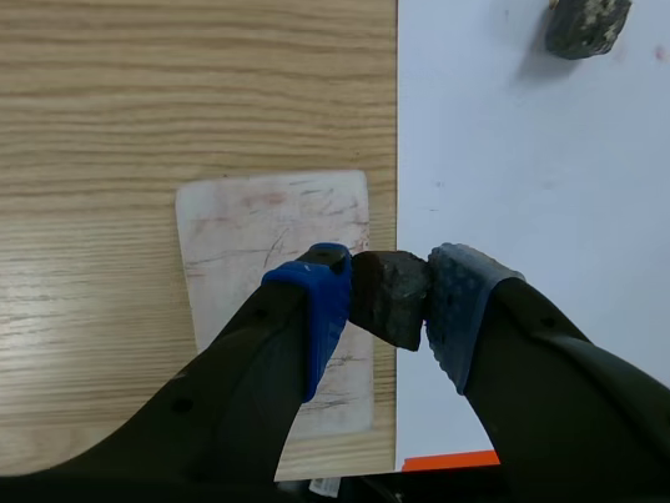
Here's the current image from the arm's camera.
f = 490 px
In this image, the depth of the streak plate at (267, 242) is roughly 16.2 cm.
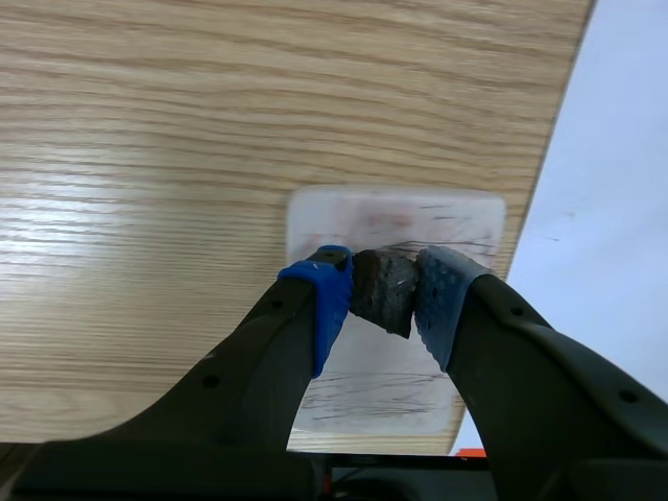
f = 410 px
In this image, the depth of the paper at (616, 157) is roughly 11.9 cm.
